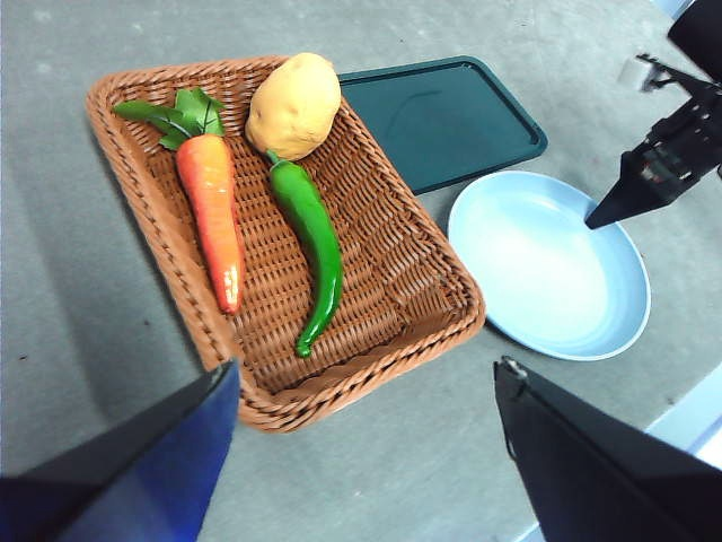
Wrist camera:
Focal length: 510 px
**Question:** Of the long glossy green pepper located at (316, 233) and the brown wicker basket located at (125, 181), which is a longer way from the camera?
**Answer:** the long glossy green pepper

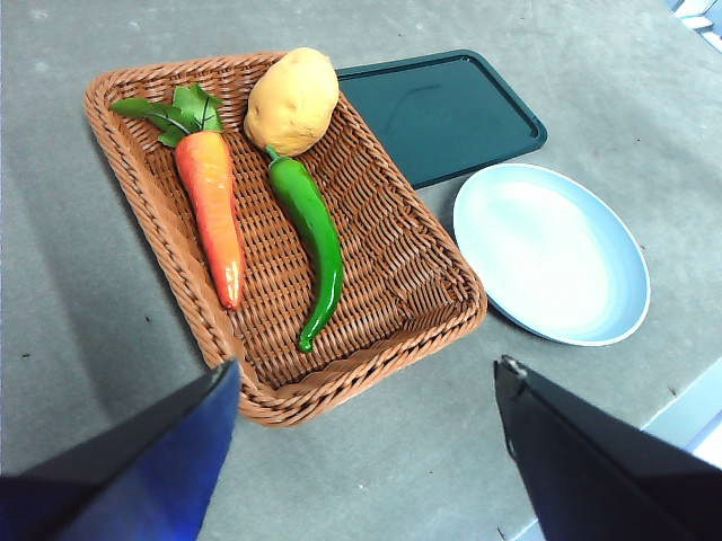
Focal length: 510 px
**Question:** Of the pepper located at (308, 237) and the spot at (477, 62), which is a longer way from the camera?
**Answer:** the spot at (477, 62)

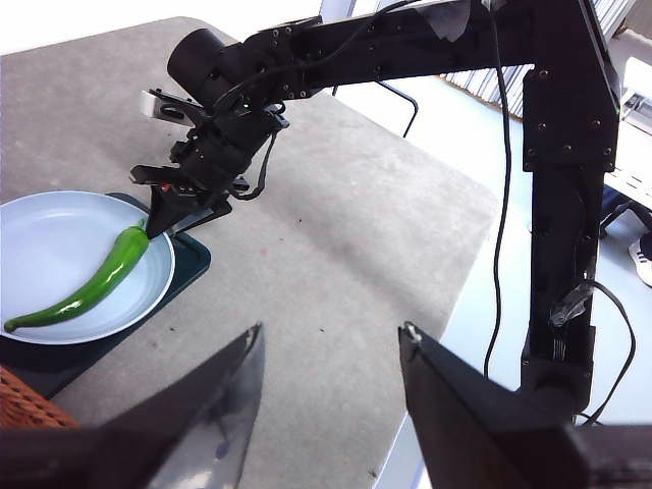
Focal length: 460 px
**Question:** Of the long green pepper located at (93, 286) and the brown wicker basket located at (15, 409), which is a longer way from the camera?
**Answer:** the long green pepper

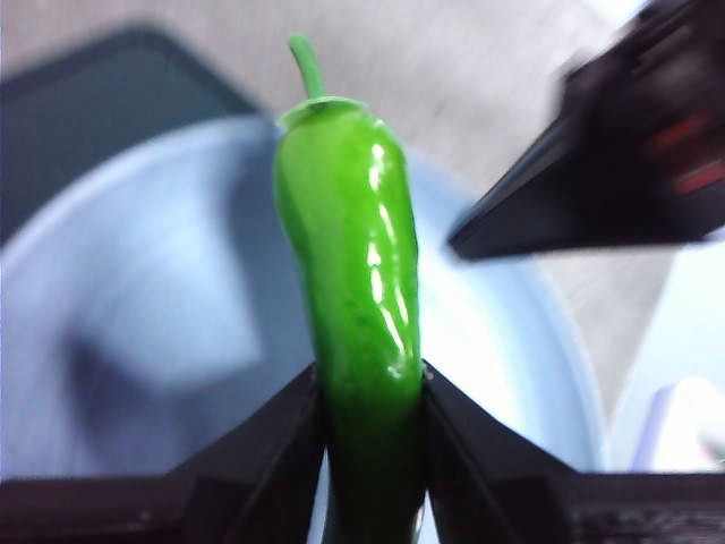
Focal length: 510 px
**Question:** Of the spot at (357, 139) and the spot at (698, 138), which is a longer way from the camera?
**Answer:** the spot at (698, 138)

